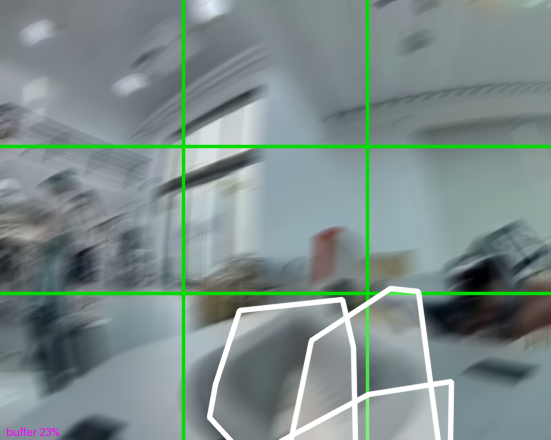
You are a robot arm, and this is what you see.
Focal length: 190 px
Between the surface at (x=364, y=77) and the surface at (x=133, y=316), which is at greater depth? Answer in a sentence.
Comparing how far the surface at (x=364, y=77) and the surface at (x=133, y=316) are from the camera, the farther is the surface at (x=133, y=316).

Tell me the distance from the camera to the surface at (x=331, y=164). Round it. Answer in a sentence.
The estimated depth of the surface at (x=331, y=164) from the camera is 2.4 m.

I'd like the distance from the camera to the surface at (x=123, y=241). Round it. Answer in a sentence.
The surface at (x=123, y=241) appears at a camera distance of 4.3 m.

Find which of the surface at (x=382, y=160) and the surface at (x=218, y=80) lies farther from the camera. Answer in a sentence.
Between the surface at (x=382, y=160) and the surface at (x=218, y=80), the greater distance from the camera belongs to the surface at (x=218, y=80).

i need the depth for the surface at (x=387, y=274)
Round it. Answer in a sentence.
The distance from the camera to the surface at (x=387, y=274) is 1.9 m.

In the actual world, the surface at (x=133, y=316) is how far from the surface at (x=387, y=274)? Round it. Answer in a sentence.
The segment joining the surface at (x=133, y=316) and the surface at (x=387, y=274) has a length of 3.0 m.

